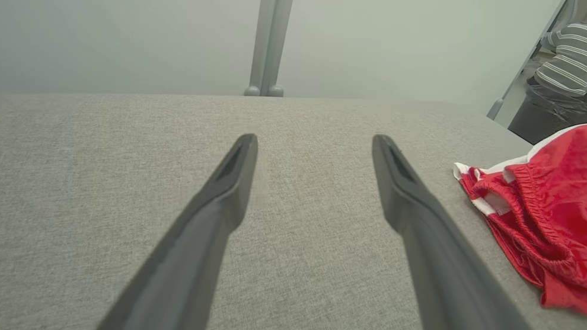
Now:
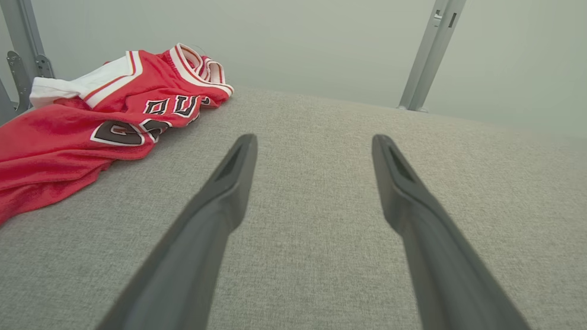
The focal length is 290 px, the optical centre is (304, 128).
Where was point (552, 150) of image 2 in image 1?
[385, 122]
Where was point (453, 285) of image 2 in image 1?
on the gripper
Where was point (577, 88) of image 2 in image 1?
[414, 52]
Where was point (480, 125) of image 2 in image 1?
[315, 105]
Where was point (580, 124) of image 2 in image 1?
[420, 84]
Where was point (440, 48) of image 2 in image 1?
[282, 19]
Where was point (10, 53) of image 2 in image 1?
out of view
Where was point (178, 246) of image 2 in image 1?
on the gripper
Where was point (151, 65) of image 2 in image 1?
out of view
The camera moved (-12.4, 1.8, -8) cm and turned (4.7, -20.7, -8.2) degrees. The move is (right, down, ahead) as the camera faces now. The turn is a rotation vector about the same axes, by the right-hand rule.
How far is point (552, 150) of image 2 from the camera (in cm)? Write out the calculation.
In image 1: (385, 122)
Lens distortion: too large to triangulate
Depth ≈ 44.1 cm
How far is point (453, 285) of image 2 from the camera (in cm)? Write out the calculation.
In image 1: it moves with the camera, so can't triangulate
Depth ≈ 5.7 cm
